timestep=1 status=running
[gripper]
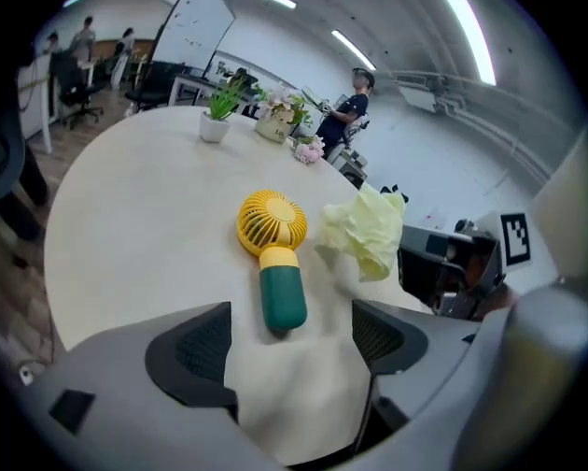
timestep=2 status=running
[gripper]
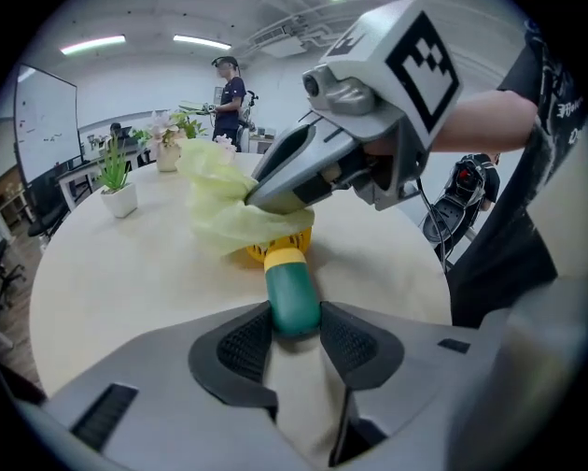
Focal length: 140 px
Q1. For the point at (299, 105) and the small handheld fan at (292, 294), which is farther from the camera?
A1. The point at (299, 105)

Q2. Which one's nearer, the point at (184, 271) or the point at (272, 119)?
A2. The point at (184, 271)

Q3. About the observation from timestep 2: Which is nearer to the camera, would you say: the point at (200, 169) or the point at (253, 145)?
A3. The point at (200, 169)

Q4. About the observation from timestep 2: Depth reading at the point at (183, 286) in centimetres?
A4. 11.0 cm

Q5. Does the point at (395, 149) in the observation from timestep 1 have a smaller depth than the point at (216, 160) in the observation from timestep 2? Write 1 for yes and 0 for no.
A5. 0

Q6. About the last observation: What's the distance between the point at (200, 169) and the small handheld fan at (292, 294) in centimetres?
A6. 12.1 cm

